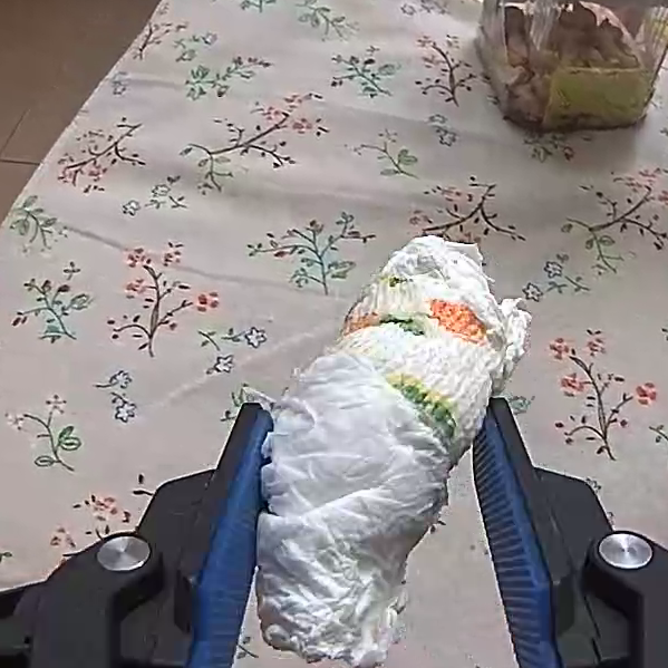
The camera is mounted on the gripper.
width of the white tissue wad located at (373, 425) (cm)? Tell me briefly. The width of the white tissue wad located at (373, 425) is 3.1 centimeters.
